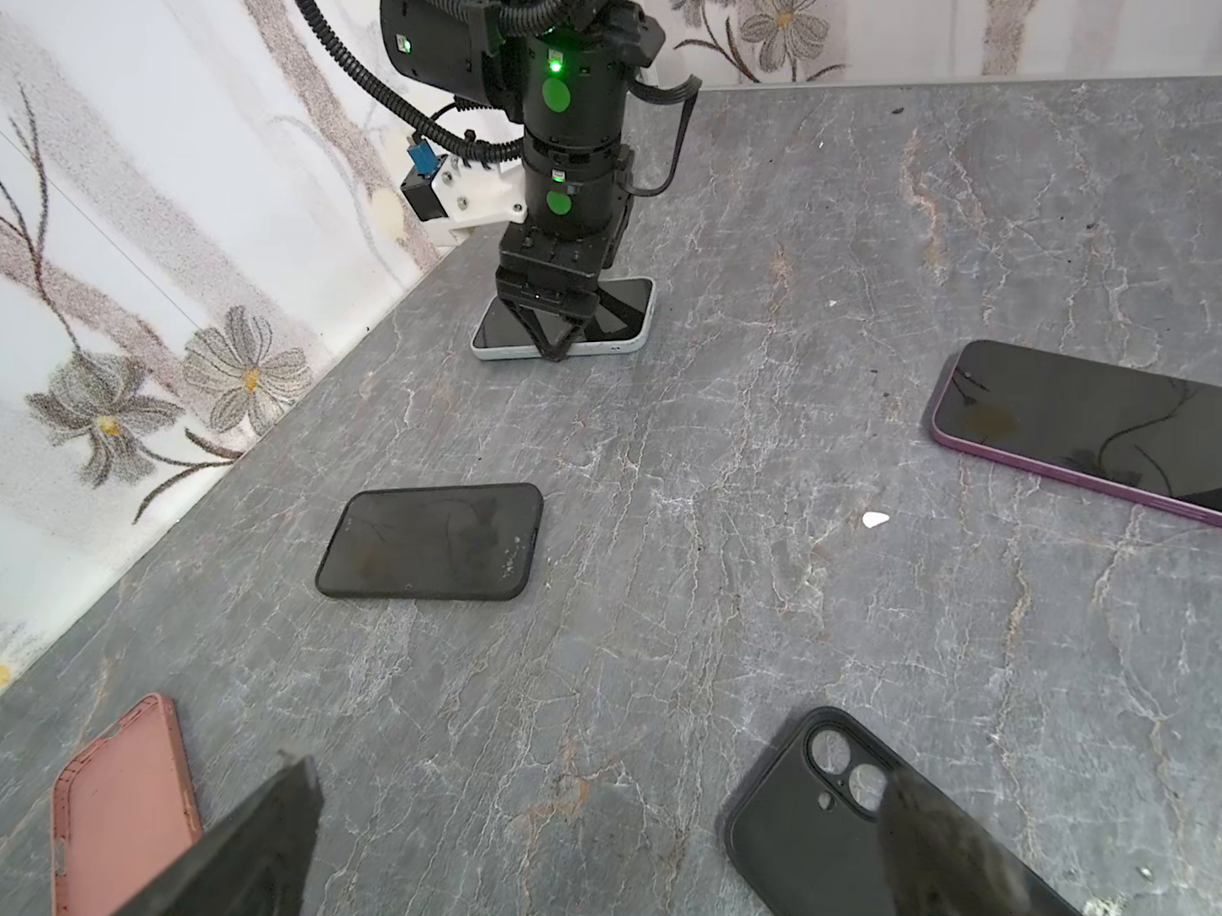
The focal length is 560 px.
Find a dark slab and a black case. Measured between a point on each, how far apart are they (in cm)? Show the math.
Dark slab: pixel (429, 540), depth ≈ 36.1 cm
Black case: pixel (801, 843), depth ≈ 22.3 cm
Difference in the image plane ≈ 21.1 cm
Depth difference = 36.1 - 22.3 = 13.8 cm
Total distance = √(difference in the image plane² + depth difference²) = √(21.1² + 13.8²) = 25.2 cm
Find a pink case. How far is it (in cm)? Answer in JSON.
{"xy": [120, 809], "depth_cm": 32.6}
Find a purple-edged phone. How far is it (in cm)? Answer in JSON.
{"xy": [1133, 442], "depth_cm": 27.1}
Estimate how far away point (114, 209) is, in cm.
42.5
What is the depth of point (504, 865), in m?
0.25
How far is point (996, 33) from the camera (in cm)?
52.7
